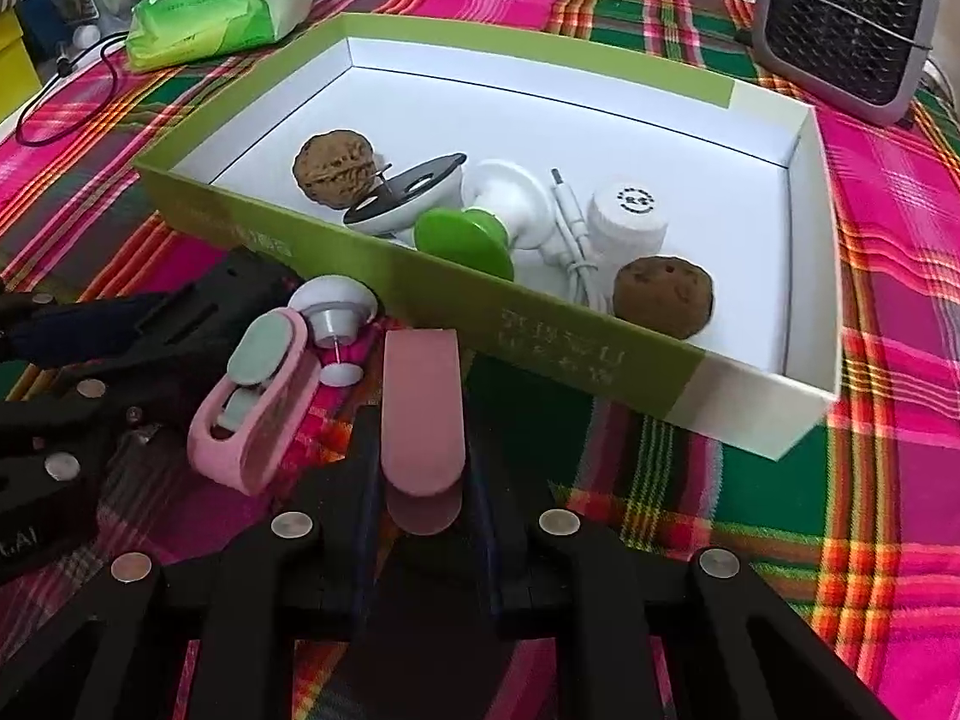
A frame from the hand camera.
need width of the pink clip-like case
=> About 17 mm
What's nearer the camera in this picture, the white cap or the green tissue pack?
=> The white cap
Find the real distance, not the image one, between the green tissue pack at pixel x=219, y=11 and the green-sided box at pixel x=753, y=391.
=> About 381 mm
